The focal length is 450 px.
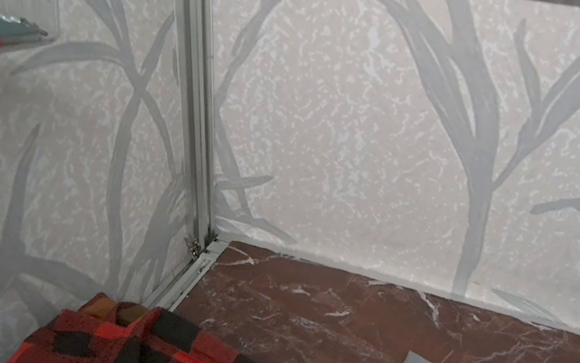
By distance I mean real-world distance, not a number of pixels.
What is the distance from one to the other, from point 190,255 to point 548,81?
21.31 inches

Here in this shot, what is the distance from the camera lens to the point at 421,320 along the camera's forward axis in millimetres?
548

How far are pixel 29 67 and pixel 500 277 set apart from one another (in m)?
0.580

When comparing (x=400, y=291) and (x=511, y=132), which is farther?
(x=400, y=291)

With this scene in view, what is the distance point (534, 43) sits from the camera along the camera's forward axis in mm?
479

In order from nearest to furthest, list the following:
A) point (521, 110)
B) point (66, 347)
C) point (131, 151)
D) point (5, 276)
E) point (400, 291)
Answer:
point (66, 347)
point (5, 276)
point (521, 110)
point (131, 151)
point (400, 291)

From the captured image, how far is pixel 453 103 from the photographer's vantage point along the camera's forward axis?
1.751 ft

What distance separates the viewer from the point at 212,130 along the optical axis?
65.8 centimetres

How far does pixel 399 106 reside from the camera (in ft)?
1.825

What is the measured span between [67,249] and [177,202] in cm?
19.7

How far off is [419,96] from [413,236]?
18.3 centimetres

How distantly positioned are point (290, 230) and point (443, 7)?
35.3 cm

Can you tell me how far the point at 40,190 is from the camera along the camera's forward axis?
1.449 ft

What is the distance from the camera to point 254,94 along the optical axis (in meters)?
0.615

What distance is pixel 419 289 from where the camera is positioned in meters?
0.598

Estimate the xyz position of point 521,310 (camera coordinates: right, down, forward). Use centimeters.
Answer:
(31.8, 16.5, 59.4)

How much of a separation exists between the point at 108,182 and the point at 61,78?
12.5 centimetres

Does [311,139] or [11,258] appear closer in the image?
[11,258]

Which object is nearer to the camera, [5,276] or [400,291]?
[5,276]

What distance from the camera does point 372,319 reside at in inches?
21.56

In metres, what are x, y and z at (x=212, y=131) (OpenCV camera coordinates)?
(-0.107, -0.065, 0.658)

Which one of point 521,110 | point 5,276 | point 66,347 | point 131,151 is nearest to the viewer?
point 66,347

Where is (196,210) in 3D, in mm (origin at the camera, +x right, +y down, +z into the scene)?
(-137, 42, 692)
